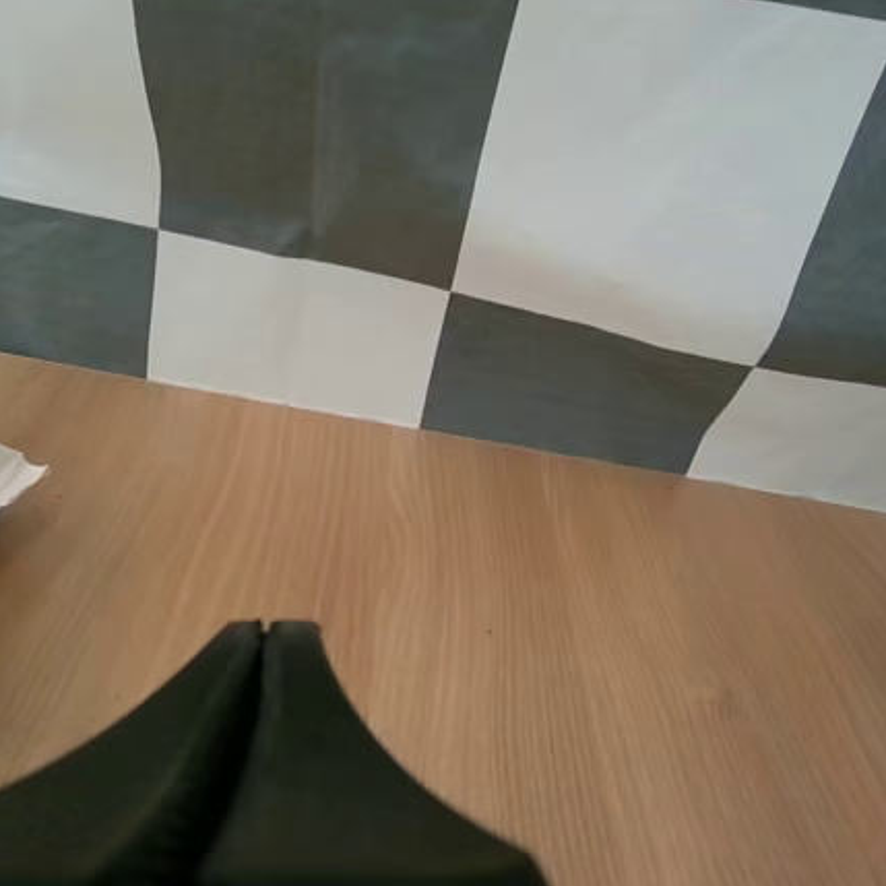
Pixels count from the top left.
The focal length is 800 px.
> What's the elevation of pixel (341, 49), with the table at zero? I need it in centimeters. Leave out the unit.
19.4
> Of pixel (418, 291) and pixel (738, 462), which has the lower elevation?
pixel (738, 462)
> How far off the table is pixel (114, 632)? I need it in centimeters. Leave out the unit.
0.0
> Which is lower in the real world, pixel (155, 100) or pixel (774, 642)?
pixel (774, 642)
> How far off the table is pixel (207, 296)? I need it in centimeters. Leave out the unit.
5.6
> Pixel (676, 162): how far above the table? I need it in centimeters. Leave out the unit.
17.4
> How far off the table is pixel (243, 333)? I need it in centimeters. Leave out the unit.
4.0
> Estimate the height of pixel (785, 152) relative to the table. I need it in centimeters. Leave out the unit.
18.8
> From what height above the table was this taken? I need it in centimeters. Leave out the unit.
23.5
